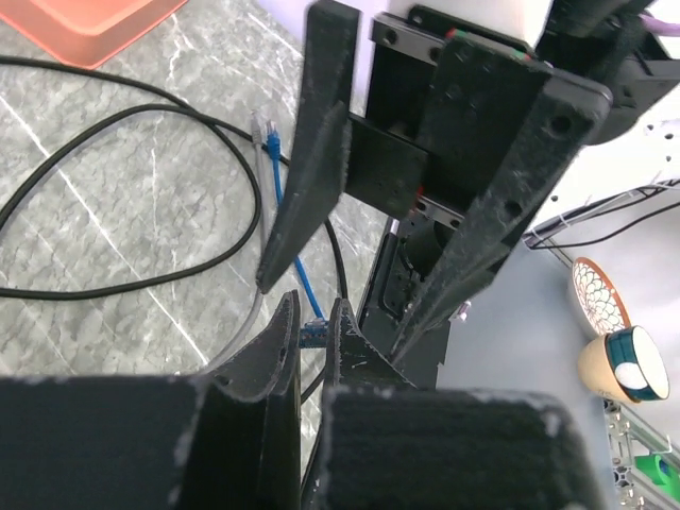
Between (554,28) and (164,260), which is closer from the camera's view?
(554,28)

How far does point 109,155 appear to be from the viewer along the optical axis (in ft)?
1.191

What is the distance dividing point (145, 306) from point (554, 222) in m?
0.689

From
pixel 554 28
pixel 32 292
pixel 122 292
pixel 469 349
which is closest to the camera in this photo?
pixel 554 28

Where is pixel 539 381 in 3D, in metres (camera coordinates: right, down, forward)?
(0.295, 0.183, 0.607)

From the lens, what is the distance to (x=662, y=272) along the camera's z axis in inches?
32.88

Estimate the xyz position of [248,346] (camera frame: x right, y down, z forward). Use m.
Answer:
(-0.020, 0.020, 0.094)

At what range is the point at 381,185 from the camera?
21.3 cm

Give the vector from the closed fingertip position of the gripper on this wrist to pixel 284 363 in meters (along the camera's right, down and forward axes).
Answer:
(-0.005, 0.004, -0.063)

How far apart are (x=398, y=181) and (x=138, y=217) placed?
25.1 centimetres

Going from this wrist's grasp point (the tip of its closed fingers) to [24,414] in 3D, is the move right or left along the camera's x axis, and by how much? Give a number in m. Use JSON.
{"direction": "left", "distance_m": 0.019}

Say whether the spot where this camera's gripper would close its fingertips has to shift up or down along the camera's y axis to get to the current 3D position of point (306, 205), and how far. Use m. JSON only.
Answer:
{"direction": "up", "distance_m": 0.041}

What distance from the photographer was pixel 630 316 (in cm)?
88.2

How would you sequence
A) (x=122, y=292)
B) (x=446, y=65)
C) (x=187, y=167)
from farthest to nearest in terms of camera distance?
(x=187, y=167), (x=122, y=292), (x=446, y=65)

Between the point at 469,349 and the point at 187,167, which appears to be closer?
the point at 187,167

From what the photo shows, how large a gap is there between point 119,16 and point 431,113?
0.371m

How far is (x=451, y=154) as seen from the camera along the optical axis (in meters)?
0.177

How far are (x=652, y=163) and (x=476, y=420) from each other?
457 millimetres

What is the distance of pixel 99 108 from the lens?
0.376 meters

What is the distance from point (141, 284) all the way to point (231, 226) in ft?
0.349

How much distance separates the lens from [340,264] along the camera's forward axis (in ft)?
1.528

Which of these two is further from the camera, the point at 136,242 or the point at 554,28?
the point at 136,242

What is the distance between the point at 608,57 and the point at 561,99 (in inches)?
4.07

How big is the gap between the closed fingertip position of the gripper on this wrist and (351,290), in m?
0.317

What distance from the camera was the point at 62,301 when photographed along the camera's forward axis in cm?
29.5

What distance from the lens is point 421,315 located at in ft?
0.537

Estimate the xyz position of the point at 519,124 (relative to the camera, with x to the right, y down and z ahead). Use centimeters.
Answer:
(6.7, -4.9, 15.3)
